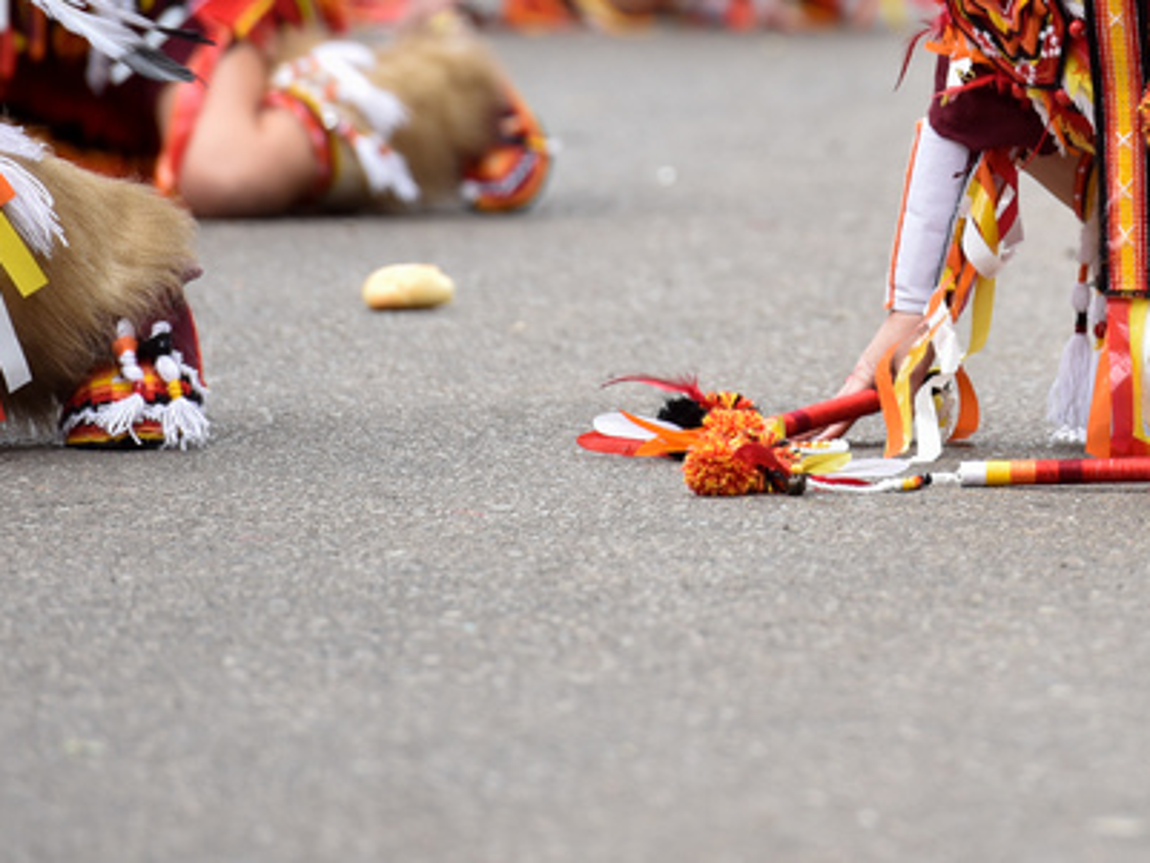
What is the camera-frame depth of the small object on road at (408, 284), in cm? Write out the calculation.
Opposite edges: (361, 288), (455, 288)
Physical size across the line of sight ≈ 13.6 cm
Size in the image = 455 - 361 = 94 px
Focal length ≈ 7320 px
Depth = focal length · physical size / size in the image = 7320 · 13.6 / 94 = 1059.1 cm
